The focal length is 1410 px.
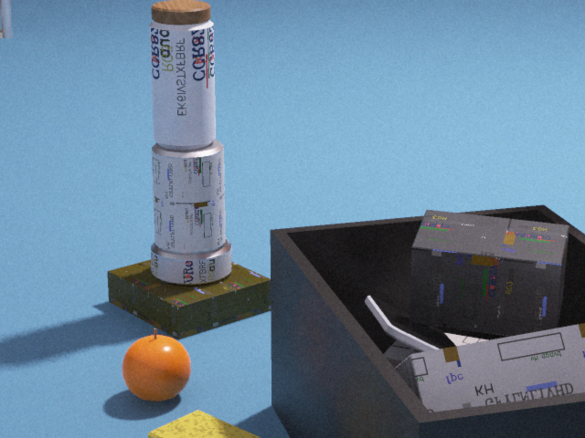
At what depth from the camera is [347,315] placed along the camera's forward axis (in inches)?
41.13

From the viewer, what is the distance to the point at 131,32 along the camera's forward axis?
2906 millimetres

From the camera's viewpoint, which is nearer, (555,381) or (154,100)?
(555,381)

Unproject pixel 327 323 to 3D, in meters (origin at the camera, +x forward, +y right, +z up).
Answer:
(1.070, 0.027, -0.080)

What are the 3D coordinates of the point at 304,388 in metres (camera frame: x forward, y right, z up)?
(1.156, 0.010, -0.139)

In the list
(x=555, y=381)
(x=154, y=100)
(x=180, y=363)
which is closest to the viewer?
(x=555, y=381)

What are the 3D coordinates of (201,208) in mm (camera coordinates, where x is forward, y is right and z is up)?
(1432, -92, 11)

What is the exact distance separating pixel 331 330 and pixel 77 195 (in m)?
0.876

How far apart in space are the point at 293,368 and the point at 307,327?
0.230 feet

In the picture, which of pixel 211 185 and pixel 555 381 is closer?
pixel 555 381

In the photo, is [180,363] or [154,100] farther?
[154,100]

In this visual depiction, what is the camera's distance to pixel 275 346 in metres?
1.246

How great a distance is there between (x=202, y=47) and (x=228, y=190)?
517mm

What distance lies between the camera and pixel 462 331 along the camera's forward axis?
4.256 feet

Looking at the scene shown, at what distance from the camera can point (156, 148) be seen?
4.697ft

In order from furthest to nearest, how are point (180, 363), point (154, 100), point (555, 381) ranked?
point (154, 100) → point (180, 363) → point (555, 381)

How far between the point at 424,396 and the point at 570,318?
31.2 cm

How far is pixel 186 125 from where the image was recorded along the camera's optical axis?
140.9cm

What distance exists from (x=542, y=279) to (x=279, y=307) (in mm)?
241

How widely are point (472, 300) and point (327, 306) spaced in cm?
13.3

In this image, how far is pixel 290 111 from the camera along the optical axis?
2289 millimetres

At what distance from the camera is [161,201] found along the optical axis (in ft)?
4.717

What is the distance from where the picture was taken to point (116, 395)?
1.303 m
